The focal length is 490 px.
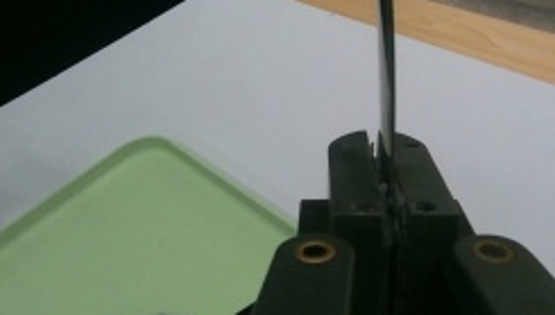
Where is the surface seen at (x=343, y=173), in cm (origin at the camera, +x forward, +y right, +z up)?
(9.3, 1.3, -0.3)

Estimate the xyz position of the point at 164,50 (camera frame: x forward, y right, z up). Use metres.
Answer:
(0.559, -0.123, 0.119)

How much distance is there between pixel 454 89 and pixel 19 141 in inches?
16.12

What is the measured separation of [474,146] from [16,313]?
341 millimetres

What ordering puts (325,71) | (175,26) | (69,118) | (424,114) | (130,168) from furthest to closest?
(175,26) → (69,118) → (325,71) → (130,168) → (424,114)

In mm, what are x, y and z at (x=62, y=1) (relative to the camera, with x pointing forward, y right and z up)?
(1094, -455, 335)

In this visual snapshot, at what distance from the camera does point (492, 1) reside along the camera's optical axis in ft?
5.381

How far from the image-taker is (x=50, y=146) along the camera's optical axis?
0.484 m

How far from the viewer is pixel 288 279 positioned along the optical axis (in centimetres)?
6.6

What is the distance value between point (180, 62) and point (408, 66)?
243 millimetres

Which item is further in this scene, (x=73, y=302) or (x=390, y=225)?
(x=73, y=302)

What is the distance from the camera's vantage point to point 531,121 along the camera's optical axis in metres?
0.356

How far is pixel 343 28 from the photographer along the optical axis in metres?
0.510

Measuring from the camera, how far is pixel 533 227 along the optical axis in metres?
0.295

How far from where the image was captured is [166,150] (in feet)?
1.410

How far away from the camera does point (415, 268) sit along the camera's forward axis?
0.078 m

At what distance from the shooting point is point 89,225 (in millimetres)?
395

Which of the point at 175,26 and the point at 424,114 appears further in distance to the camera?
the point at 175,26

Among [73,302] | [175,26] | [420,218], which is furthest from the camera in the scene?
[175,26]

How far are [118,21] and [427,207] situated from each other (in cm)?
124.5

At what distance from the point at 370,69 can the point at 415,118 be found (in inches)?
3.28

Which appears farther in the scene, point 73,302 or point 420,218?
point 73,302

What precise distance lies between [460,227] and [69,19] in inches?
46.84
